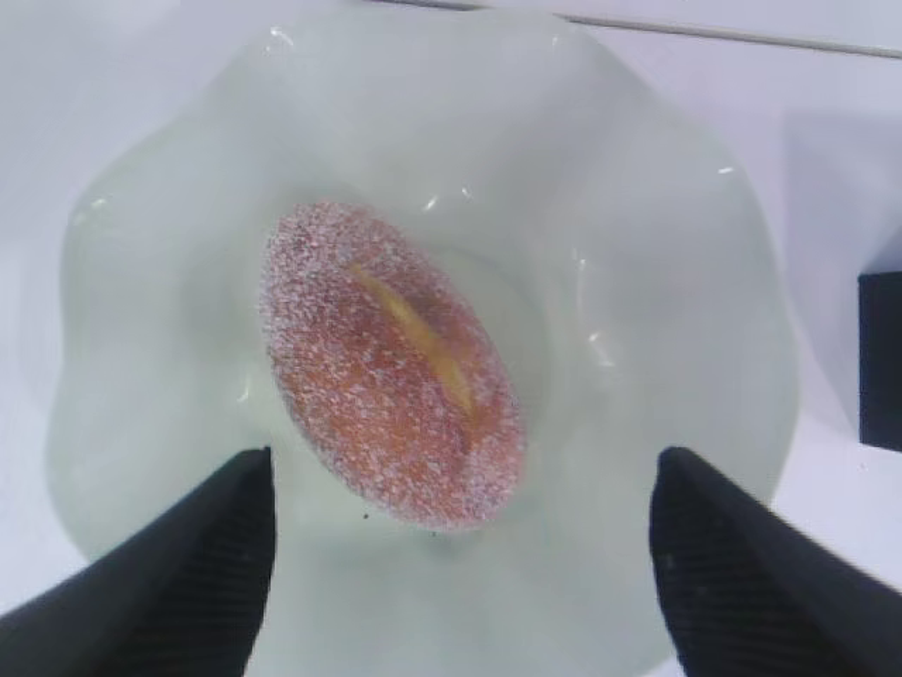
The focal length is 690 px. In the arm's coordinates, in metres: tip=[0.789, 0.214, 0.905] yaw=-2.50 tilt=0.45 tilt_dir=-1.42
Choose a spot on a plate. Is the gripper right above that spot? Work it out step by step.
Plate: at (594, 222)
Where the gripper would land: (411, 444)
Error right in the image ≈ 0.069 m
Error up in the image ≈ 0.067 m
Image right, in the arm's axes = (cos(yaw), sin(yaw)) = (cos(-2.50), sin(-2.50)) = (-0.801, -0.598)
Image up, in the arm's axes = (-sin(yaw), cos(yaw)) = (0.598, -0.801)
Move = error right · image right + error up · image up = 0.069 · (-0.801, -0.598) + 0.067 · (0.598, -0.801) = (-0.015, -0.095) m
Target = tip + move = (0.789, 0.214) + (-0.015, -0.095) = (0.774, 0.119) m
Length of the move = √((-0.015)² + (-0.095)²) = 0.096 m
Lined up (within 0.02 m)? 0.096 ≥ 0.02, so no
